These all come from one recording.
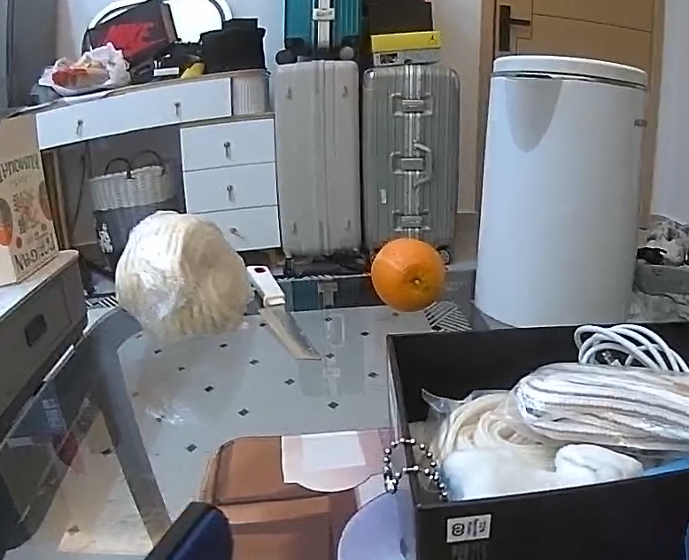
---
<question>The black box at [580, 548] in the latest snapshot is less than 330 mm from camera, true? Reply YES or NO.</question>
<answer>YES</answer>
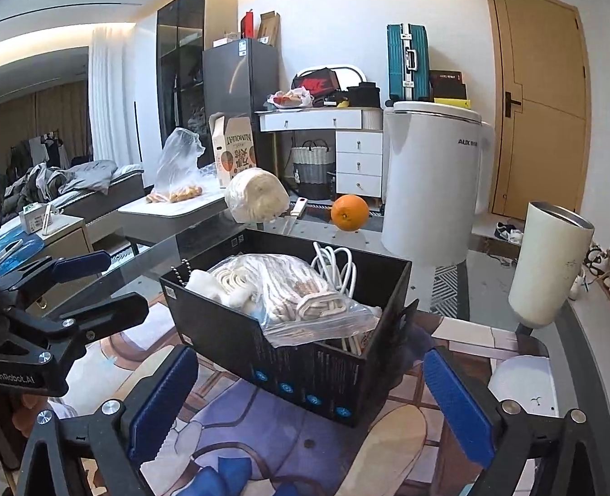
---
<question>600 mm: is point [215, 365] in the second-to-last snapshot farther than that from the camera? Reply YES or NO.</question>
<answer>NO</answer>
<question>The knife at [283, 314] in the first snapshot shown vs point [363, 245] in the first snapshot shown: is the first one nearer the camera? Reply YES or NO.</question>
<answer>YES</answer>
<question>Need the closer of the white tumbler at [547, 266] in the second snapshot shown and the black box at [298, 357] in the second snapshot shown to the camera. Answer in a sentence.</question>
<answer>Of the white tumbler at [547, 266] in the second snapshot shown and the black box at [298, 357] in the second snapshot shown, nearest the camera position is the black box.</answer>
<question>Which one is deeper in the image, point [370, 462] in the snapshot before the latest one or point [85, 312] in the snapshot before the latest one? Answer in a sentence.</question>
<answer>In terms of distance to the camera, between point [85, 312] in the snapshot before the latest one and point [370, 462] in the snapshot before the latest one the larger belongs to point [85, 312] in the snapshot before the latest one.</answer>
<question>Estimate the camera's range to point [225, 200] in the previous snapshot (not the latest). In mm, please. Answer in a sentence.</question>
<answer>The distance from the camera to point [225, 200] in the previous snapshot (not the latest) is 1936 mm.</answer>
